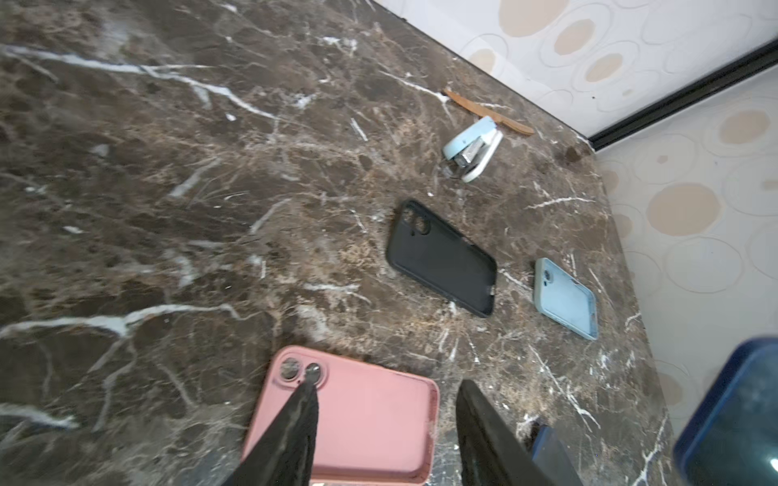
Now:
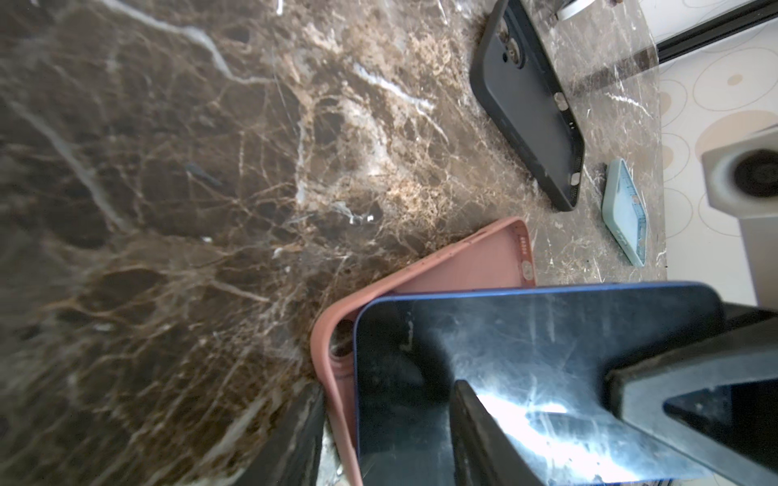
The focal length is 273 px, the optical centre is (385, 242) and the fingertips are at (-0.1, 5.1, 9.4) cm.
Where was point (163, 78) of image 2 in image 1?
[210, 332]
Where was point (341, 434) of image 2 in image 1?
out of view
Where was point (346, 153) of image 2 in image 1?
[300, 335]
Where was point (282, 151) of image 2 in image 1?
[264, 347]
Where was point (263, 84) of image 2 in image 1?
[254, 316]
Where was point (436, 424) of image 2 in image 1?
out of view
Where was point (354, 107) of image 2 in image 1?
[304, 307]
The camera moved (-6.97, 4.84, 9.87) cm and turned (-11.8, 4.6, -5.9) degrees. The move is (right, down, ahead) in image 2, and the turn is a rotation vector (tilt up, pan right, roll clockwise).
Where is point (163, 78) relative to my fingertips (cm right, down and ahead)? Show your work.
Same point in image 1: (210, 332)
Lens distortion: small, but non-square pixels can throw off triangulation
Depth ≈ 7.6 cm
Right of the camera ≈ -6.2 cm
Down from the camera ≈ -4.3 cm
From the fingertips = (right, down, depth) - fingertips = (-6.2, -4.3, 7.6) - (-0.1, 5.1, 9.4) = (-6.1, -9.4, -1.8) cm
If I closed now, would that point be between the fingertips? no
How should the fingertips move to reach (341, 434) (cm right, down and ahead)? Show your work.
Same point in image 1: out of view, so can't triangulate
Depth ≈ 9.6 cm
Right of the camera ≈ -1.5 cm
Down from the camera ≈ 6.4 cm
From the fingertips = (right, down, depth) - fingertips = (-1.5, 6.4, 9.6) - (-0.1, 5.1, 9.4) = (-1.4, 1.3, 0.2) cm
If I closed now, would that point be between the fingertips? maybe
